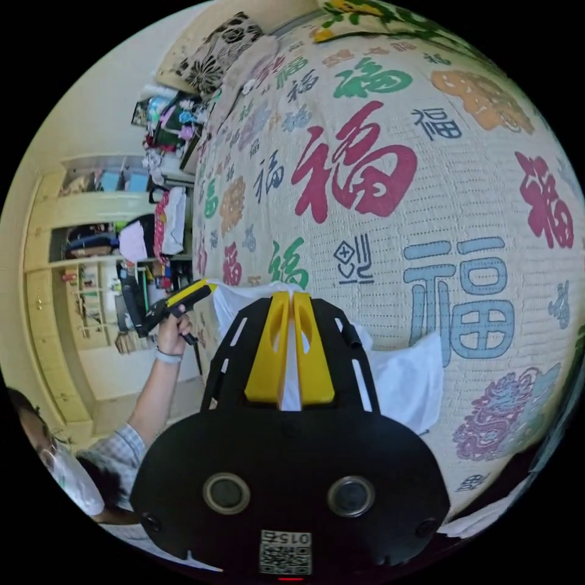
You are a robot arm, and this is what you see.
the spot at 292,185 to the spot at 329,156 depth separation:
5.6 cm
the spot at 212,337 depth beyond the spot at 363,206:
41.3 cm
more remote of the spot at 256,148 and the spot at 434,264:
the spot at 256,148
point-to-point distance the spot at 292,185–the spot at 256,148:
21.4 cm
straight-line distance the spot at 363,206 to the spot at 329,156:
10.5 cm
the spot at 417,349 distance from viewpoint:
14.6 cm
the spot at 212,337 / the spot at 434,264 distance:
66.5 cm
